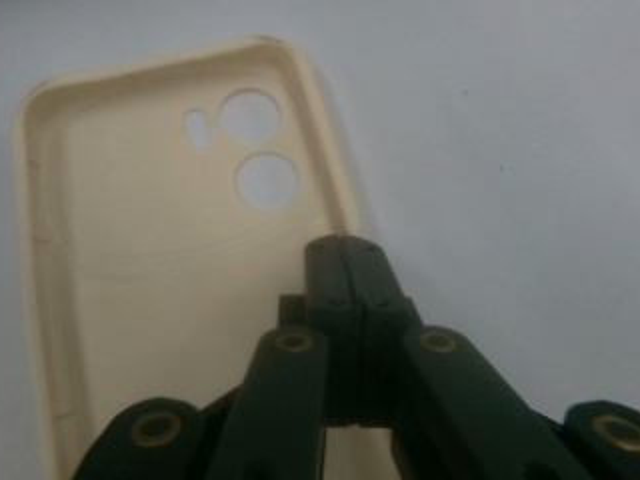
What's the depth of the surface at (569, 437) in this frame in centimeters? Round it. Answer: Estimated at 6 cm.
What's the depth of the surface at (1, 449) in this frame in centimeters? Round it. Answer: Estimated at 10 cm.
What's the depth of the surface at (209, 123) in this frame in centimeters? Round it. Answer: Estimated at 11 cm.
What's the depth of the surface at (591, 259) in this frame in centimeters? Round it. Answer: Estimated at 12 cm.
